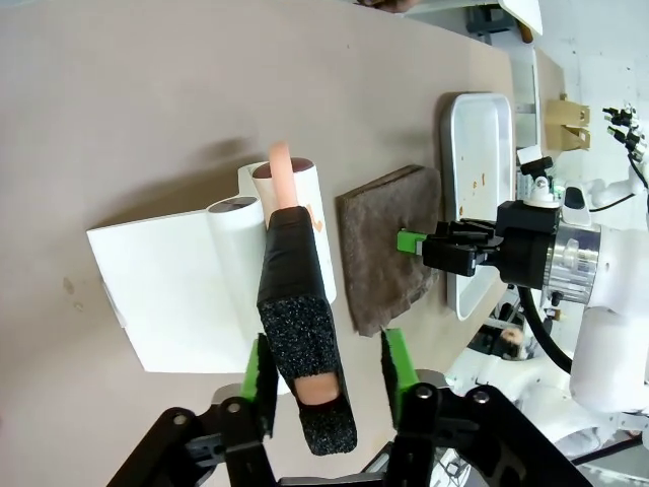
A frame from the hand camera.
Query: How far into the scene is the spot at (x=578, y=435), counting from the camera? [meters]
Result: ~0.709 m.
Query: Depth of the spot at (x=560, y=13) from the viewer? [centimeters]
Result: ~245.6 cm.
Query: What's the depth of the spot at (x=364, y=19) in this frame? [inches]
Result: ~12.5 in.
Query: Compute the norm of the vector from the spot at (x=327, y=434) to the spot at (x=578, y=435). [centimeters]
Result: ~93.2 cm.
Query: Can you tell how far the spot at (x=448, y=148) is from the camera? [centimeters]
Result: ~47.3 cm.
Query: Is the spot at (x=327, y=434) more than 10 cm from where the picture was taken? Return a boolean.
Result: True
